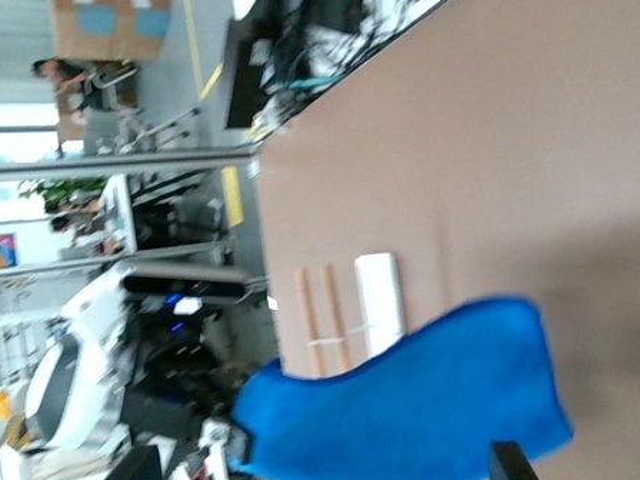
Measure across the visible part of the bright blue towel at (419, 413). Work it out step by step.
Real span ≈ 25.8 cm
Edges: (239, 467), (551, 374)
Apparent span = √((551 − 239)² + (467 − 374)²) = 326 px
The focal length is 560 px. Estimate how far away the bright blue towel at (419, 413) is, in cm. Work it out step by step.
Distance = focal length × real span / apparent span = 560 × 25.8 / 326 = 44.3 cm
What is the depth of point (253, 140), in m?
1.410
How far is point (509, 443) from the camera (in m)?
0.144
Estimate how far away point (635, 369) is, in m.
0.540
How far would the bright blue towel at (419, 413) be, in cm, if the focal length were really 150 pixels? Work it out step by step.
Distance = focal length × real span / apparent span = 150 × 25.8 / 326 = 11.9 cm
